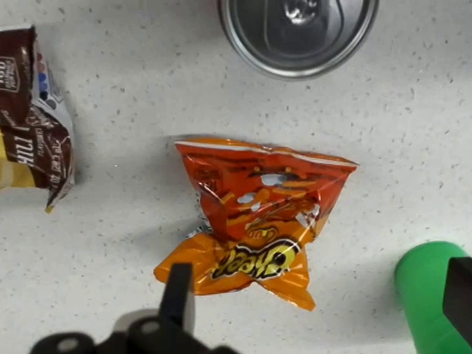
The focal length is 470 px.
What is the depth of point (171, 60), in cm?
27.1
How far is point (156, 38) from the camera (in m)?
0.263
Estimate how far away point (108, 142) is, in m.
0.301
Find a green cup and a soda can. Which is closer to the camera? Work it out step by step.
Green cup: pixel (429, 308), depth: about 32.1 cm
Soda can: pixel (298, 32), depth: about 16.5 cm
Compare the depths: 16.5 < 32.1
Closer to the camera: soda can
